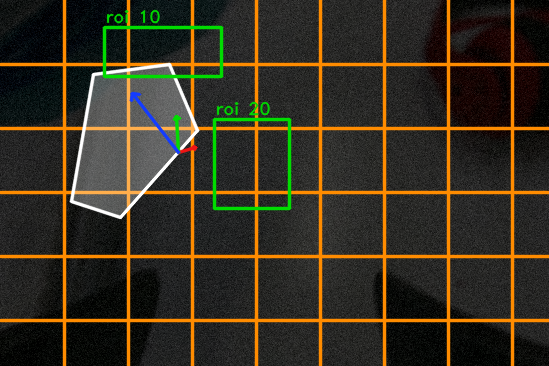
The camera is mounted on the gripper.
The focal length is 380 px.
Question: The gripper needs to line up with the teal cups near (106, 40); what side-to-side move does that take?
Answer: Left 5.9 cm

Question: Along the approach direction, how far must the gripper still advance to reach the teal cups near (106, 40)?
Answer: Approx. 6.2 cm

